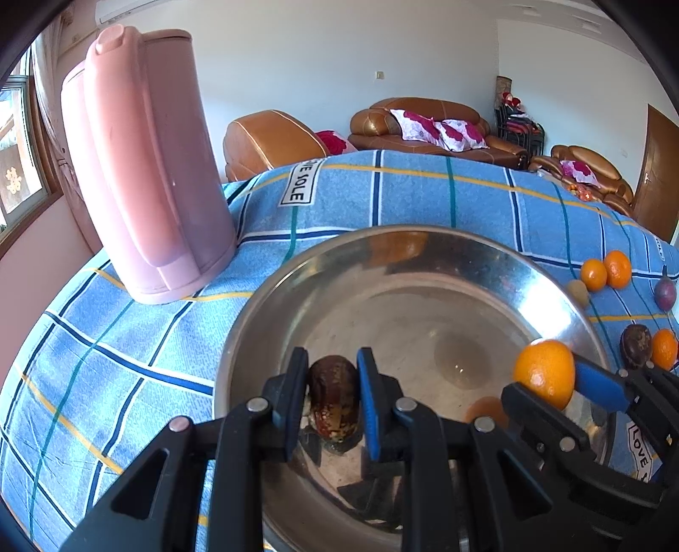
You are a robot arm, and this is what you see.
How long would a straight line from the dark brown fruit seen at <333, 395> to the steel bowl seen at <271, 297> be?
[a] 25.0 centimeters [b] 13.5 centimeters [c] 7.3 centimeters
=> c
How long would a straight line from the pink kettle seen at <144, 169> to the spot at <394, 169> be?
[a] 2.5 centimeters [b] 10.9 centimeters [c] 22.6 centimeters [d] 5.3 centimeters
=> c
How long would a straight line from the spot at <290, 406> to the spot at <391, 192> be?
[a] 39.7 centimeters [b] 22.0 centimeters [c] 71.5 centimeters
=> b
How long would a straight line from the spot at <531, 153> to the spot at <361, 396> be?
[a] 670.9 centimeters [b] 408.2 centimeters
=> b
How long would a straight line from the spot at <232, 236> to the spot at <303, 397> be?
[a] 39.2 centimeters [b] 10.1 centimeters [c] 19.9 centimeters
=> c
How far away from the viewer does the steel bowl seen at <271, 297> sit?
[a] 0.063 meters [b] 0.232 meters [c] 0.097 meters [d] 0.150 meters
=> d
